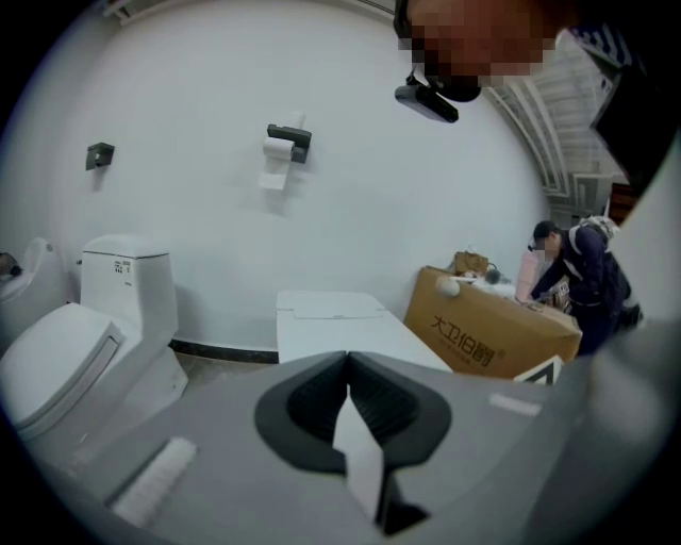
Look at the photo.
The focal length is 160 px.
How far off is the spot at pixel x=442, y=265 from whoever took this picture? Roughly is fine.
39 in

Verify: the spot at pixel x=256, y=277 has smaller depth from the camera than the spot at pixel x=430, y=267. Return a boolean.
True

The spot at pixel x=256, y=277 from the spot at pixel x=442, y=265, distance? Roughly is fine.
43 in

the camera and the spot at pixel x=450, y=244 more than 20 in apart? Return a boolean.
True

The spot at pixel x=235, y=361 or the spot at pixel x=197, y=246: which one is farther away from the camera?
The spot at pixel x=235, y=361

Straight-line distance, the spot at pixel x=430, y=267 to the spot at pixel x=235, y=361? Roughly is fine.
50 in

distance camera the spot at pixel x=377, y=217
Roughly is fine.
30 in

